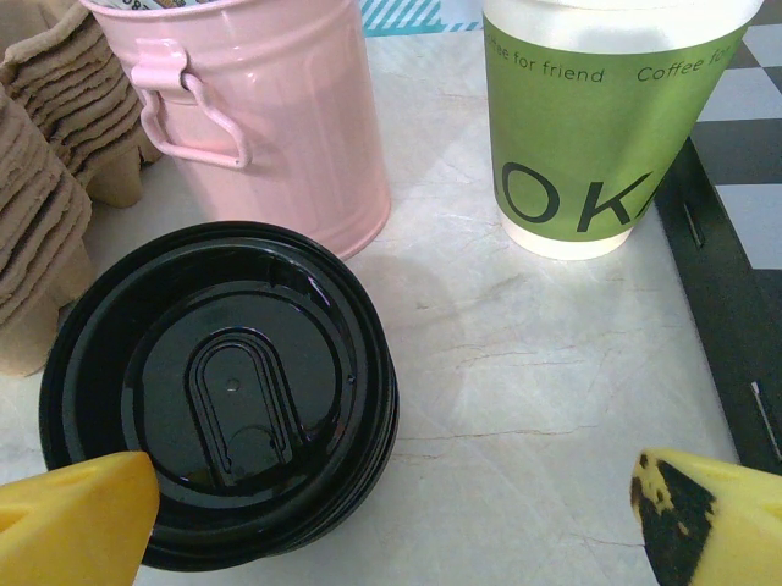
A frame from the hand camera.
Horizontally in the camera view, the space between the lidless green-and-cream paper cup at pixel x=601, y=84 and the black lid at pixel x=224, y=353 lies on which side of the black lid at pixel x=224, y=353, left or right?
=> Right
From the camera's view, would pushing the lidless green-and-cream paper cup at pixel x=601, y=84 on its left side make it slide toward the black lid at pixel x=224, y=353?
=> No
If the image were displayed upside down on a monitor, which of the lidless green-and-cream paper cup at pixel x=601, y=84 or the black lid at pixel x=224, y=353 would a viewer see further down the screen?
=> The lidless green-and-cream paper cup
